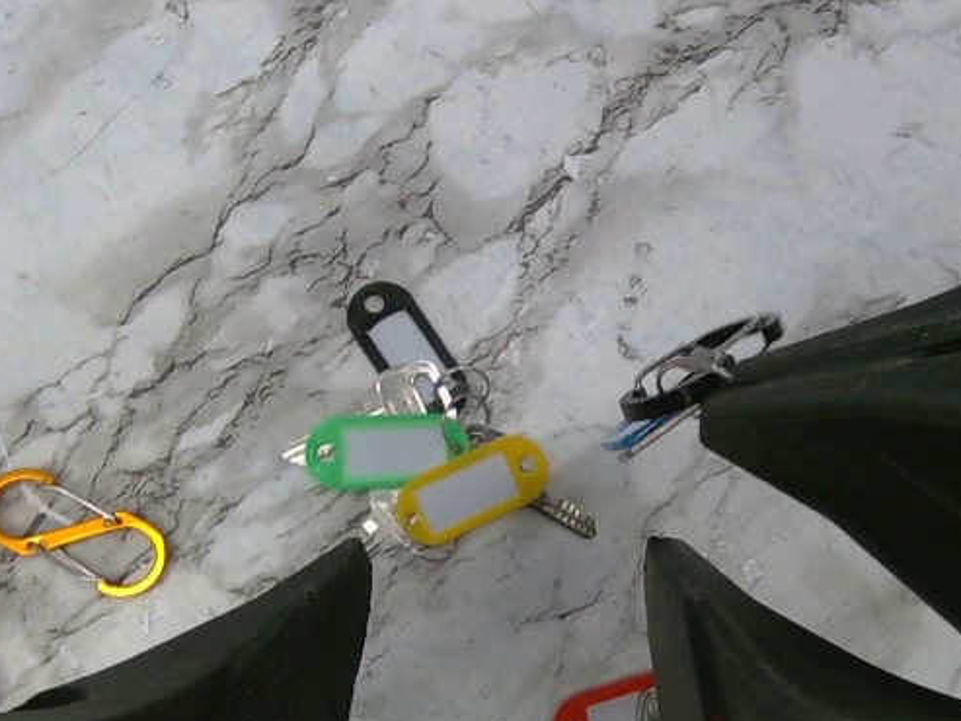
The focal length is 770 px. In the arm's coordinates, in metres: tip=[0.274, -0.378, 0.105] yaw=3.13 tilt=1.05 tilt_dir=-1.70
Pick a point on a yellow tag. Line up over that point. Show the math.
Yellow tag: at (496, 478)
Where the gripper would land: (459, 566)
Gap right in the picture ≈ 0.010 m
Gap up in the picture ≈ 0.027 m
Picture right, in the arm's axes = (cos(yaw), sin(yaw)) = (cos(3.13), sin(3.13)) = (-1.000, 0.012)
Picture up, in the arm's axes = (-sin(yaw), cos(yaw)) = (-0.012, -1.000)
Move = gap right × picture right + gap up × picture up = 0.010 × (-1.000, 0.012) + 0.027 × (-0.012, -1.000) = (-0.010, -0.027) m
New position = tip + move = (0.274, -0.378) + (-0.010, -0.027) = (0.264, -0.405) m
Length of the move = √((-0.010)² + (-0.027)²) = 0.029 m
Lined up before moving (within 0.02 m)? 0.029 ≥ 0.02, so no
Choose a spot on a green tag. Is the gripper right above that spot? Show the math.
Green tag: at (353, 451)
Where the gripper would land: (459, 566)
Gap right in the picture ≈ -0.032 m
Gap up in the picture ≈ 0.034 m
Picture right, in the arm's axes = (cos(yaw), sin(yaw)) = (cos(3.13), sin(3.13)) = (-1.000, 0.012)
Picture up, in the arm's axes = (-sin(yaw), cos(yaw)) = (-0.012, -1.000)
Move = gap right × picture right + gap up × picture up = -0.032 × (-1.000, 0.012) + 0.034 × (-0.012, -1.000) = (0.032, -0.034) m
New position = tip + move = (0.274, -0.378) + (0.032, -0.034) = (0.306, -0.412) m
Length of the move = √(0.032² + (-0.034)²) = 0.047 m
Lined up (within 0.02 m)? 0.047 ≥ 0.02, so no
